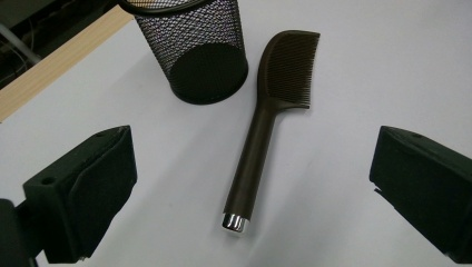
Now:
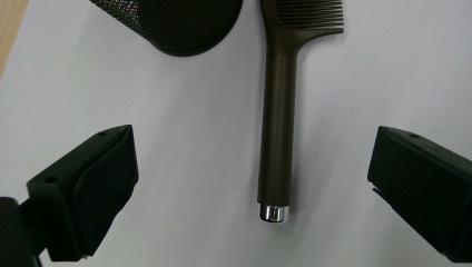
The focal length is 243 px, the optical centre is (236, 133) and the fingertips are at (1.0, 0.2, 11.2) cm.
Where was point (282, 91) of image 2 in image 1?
[260, 134]
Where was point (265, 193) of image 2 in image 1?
[232, 202]
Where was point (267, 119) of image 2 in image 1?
[245, 149]
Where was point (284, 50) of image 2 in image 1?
[267, 109]
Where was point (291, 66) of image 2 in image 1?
[270, 119]
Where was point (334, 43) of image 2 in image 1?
[303, 116]
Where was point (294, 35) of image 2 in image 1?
[276, 102]
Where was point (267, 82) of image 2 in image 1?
[251, 126]
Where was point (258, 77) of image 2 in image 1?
[245, 127]
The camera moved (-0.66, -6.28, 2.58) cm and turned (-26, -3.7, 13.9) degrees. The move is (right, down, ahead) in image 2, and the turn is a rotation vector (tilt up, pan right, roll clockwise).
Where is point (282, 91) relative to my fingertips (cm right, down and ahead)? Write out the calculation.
In image 1: (260, 134)
Lens distortion: small
Corrected for the turn = (260, 134) rotated by (26, 3.7, -13.9) degrees = (265, 7)
Shift in y = 7 − 91 = -84 px
Pixels from centre = 7 − 133 = -126 px
Depth = (focal length × move down − pixels from centre × move ahead) ÷ shift = (243 × (-6.28) − (-126) × 2.58) ÷ (-84) = (-1526.04 − (-325.08)) ÷ (-84) = -1200.96 ÷ (-84) = 14.3 cm
Right of the camera = (x − centre x) × depth ÷ focal length = (282 − 236) × 14.3 ÷ 243 = 2.7 cm
Down from the camera = (y − centre y) × depth ÷ focal length = (91 − 133) × 14.3 ÷ 243 = -2.5 cm
Offset = (right, down, depth) − fingertips = (2.7, -2.5, 14.3) − (1.0, 0.2, 11.2) = (1.7, -2.7, 3.1) cm
Would closing now pinch that exact spot? no
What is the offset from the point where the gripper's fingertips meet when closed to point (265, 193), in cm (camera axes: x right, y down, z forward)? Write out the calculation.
In image 1: (232, 202)
Lens distortion: small
Corrected for the turn = (232, 202) rotated by (26, 3.7, -13.9) degrees = (251, 88)
Shift in y = 88 − 193 = -105 px
Pixels from centre = 88 − 133 = -45 px
Depth = (focal length × move down − pixels from centre × move ahead) ÷ shift = (243 × (-6.28) − (-45) × 2.58) ÷ (-105) = (-1526.04 − (-116.1)) ÷ (-105) = -1409.94 ÷ (-105) = 13.4 cm
Right of the camera = (x − centre x) × depth ÷ focal length = (265 − 236) × 13.4 ÷ 243 = 1.6 cm
Down from the camera = (y − centre y) × depth ÷ focal length = (193 − 133) × 13.4 ÷ 243 = 3.3 cm
Offset = (right, down, depth) − fingertips = (1.6, 3.3, 13.4) − (1.0, 0.2, 11.2) = (0.6, 3.1, 2.2) cm
Would closing now pinch that exact spot? no
